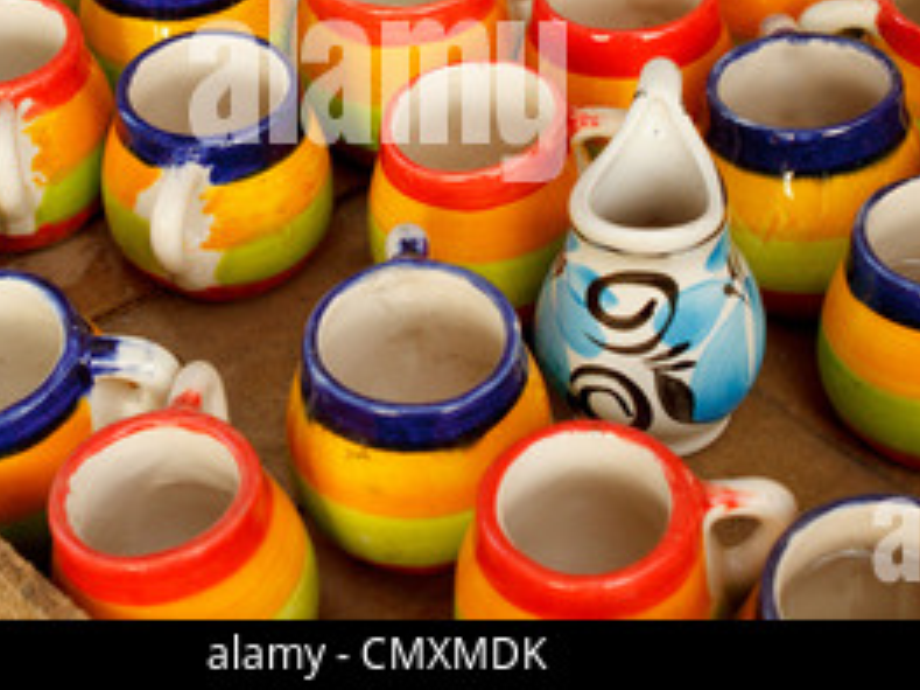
sensor-to-miniature ceramic jug at (652, 281) distance (cm): 55.7
measured distance the striped ceramic pot at (407, 408) to the miniature ceramic jug at (652, 281) (cm): 5.7
length of the miniature ceramic jug at (652, 281) (cm): 7.2
the striped ceramic pot at (407, 408) width (cm): 4.8
width of the miniature ceramic jug at (652, 281) (cm): 4.0
